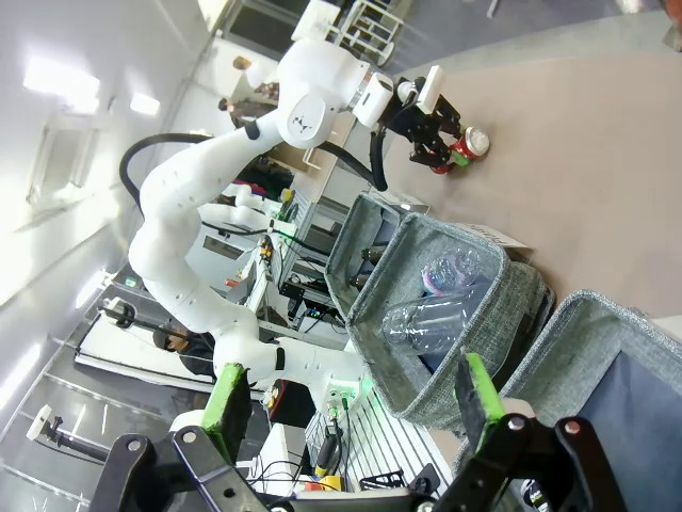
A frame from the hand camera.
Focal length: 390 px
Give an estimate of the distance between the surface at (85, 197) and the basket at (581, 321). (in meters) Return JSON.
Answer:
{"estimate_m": 3.864}
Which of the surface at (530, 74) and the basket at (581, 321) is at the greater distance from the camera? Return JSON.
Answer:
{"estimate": "surface at (530, 74)"}
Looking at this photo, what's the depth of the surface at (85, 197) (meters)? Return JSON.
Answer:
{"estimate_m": 3.052}
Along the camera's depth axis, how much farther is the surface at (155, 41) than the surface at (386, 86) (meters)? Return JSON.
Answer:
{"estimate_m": 2.604}
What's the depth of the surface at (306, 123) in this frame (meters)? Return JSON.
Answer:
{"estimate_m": 0.554}
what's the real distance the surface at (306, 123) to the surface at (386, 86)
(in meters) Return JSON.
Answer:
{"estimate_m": 0.134}
